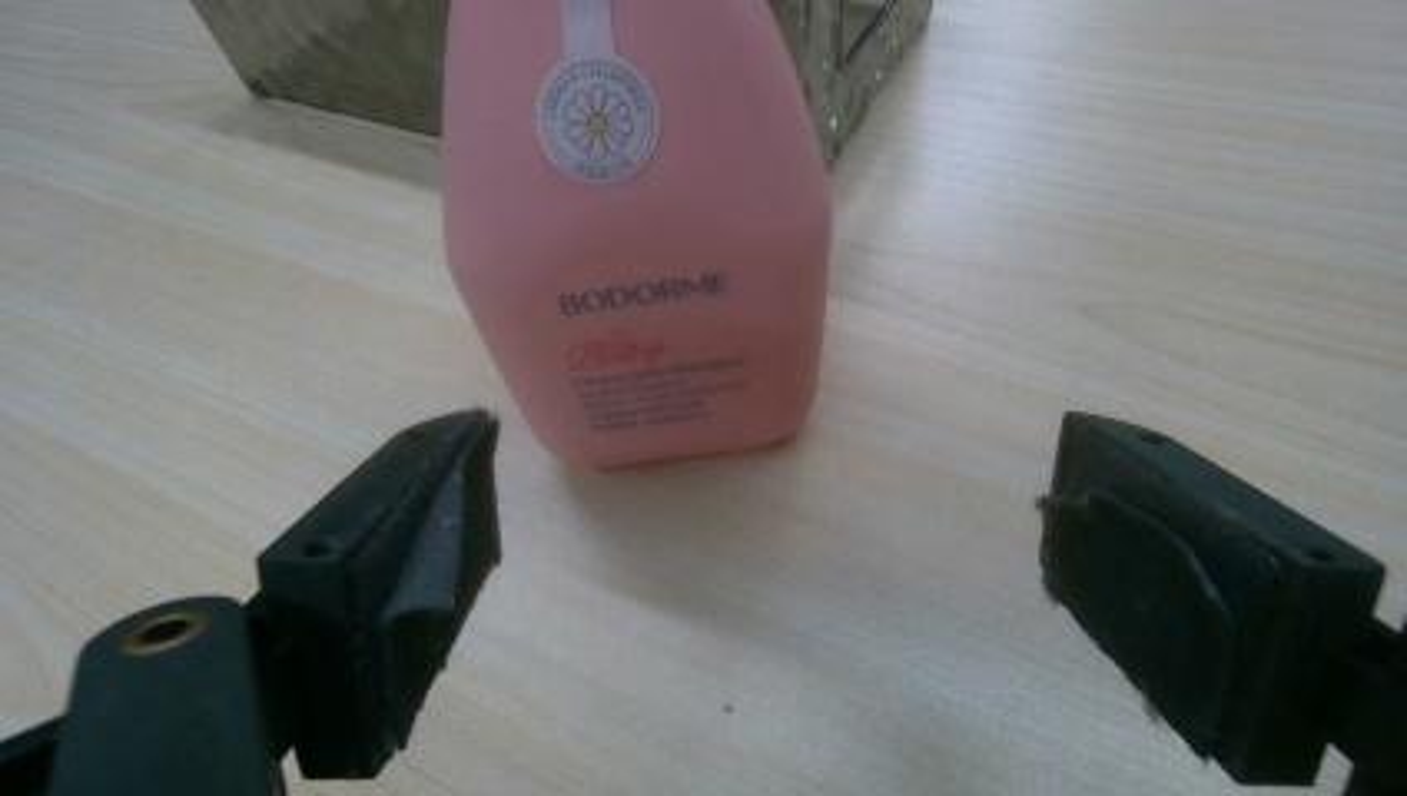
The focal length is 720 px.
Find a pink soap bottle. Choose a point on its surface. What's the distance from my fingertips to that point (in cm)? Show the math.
Where the fingertips would meet: at (759, 439), depth ≈ 11.2 cm
Pink soap bottle: at (638, 194), depth ≈ 11.5 cm
Forward = object depth - fingertip depth = 11.5 - 11.2 = 0.3 cm
Right of the fingertips ≈ -1.9 cm
Down from the fingertips ≈ -3.9 cm
Total distance = sqrt(forward^2 + right^2 + down^2) = sqrt(0.3^2 + (-1.9)^2 + (-3.9)^2) = 4.3 cm
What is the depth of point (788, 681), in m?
0.146
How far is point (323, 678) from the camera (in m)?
0.066
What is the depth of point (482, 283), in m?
0.126
